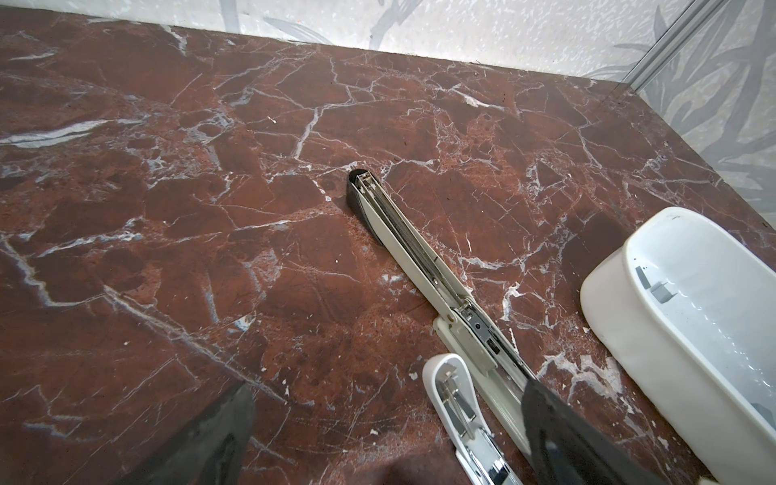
In this wrist-cam shot, is the white stapler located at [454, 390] right of the fingers?
Yes
Camera-to-white stapler range? (in cm)
~17.0cm
